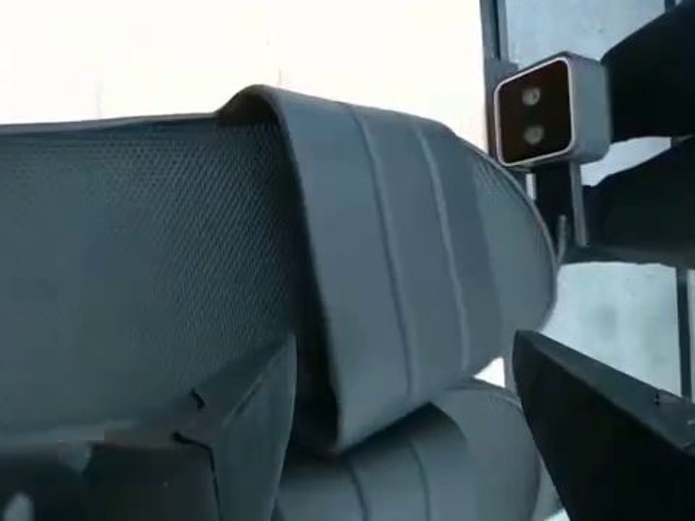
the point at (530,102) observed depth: 21.2 cm
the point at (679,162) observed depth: 53.7 cm
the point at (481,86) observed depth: 22.7 cm
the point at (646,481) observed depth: 6.3 cm
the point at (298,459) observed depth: 13.6 cm
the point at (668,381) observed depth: 156.1 cm
